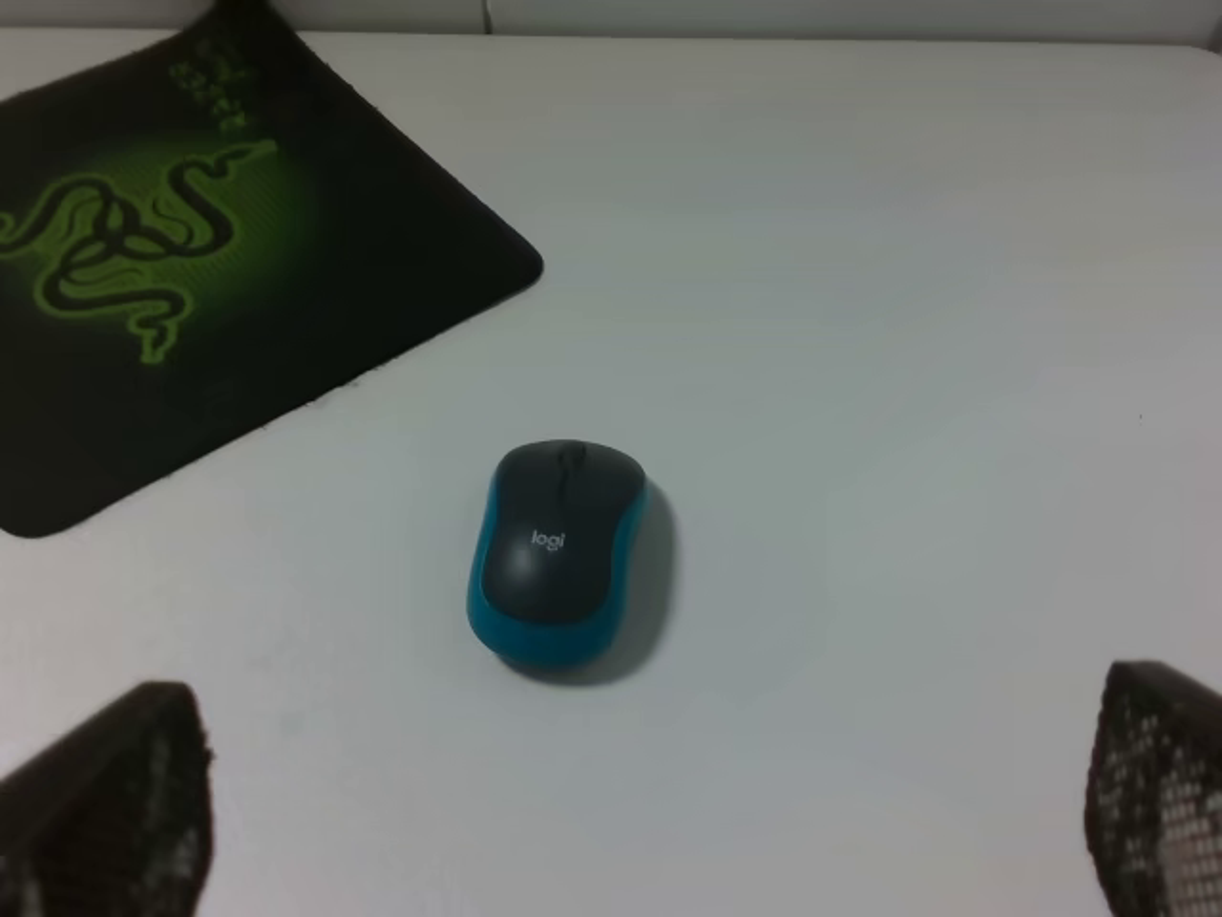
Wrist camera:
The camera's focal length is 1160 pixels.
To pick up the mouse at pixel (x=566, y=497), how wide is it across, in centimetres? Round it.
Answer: 5 centimetres
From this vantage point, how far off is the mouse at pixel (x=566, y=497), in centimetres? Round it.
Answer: 40 centimetres
